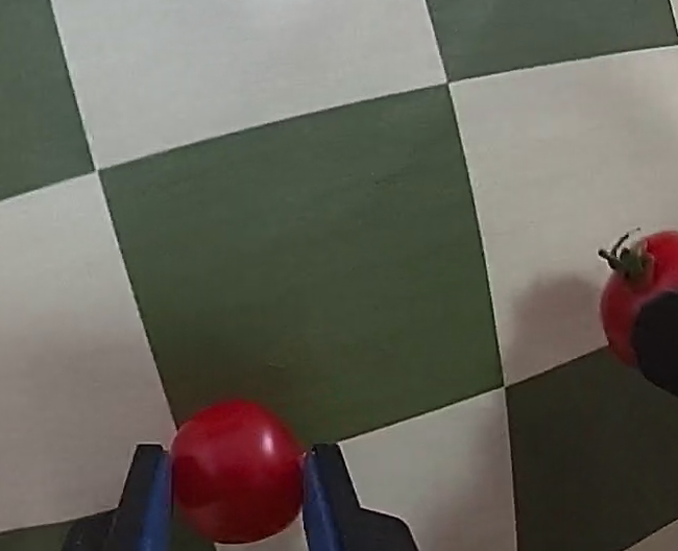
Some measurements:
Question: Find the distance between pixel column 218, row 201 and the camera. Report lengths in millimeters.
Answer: 137 millimeters, roughly.

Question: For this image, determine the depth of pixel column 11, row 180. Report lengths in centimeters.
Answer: Somewhere near 12 centimeters.

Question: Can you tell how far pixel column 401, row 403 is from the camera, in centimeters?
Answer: It's roughly 15 centimeters from the lens.

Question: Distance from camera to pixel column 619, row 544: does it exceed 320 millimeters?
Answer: Nope

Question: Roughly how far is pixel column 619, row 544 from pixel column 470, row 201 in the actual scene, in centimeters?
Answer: approx 12 centimeters

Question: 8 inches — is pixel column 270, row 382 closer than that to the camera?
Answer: Yep

